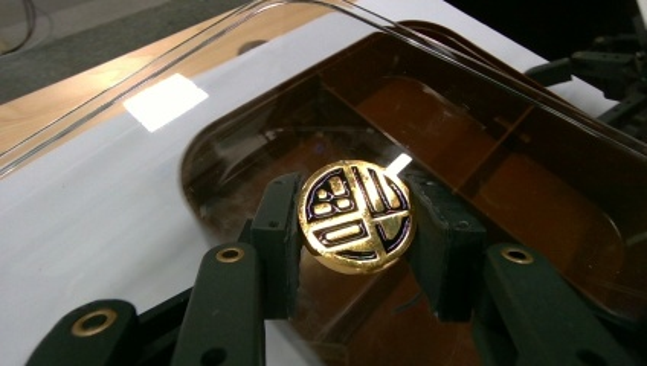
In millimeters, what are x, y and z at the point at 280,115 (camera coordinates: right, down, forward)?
(-33, -51, 248)

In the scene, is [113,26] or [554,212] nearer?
[554,212]

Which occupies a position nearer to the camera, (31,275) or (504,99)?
(31,275)

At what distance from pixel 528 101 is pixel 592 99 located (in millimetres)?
153

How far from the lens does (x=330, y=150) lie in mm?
261

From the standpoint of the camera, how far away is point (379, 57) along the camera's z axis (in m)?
0.302

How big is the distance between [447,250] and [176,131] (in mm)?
254

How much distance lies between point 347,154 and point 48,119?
258mm

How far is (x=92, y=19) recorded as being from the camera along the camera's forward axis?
1.209 metres

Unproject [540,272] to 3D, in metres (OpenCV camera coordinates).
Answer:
(0.042, 0.017, 0.063)

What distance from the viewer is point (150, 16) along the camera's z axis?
4.125 feet

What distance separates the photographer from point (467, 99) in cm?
30.3

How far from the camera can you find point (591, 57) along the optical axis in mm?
305

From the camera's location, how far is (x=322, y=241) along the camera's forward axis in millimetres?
86

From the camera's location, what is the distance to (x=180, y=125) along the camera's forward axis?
10.81 inches

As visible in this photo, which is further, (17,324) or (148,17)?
(148,17)

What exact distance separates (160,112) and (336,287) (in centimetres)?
20.5

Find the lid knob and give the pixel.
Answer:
(354, 215)
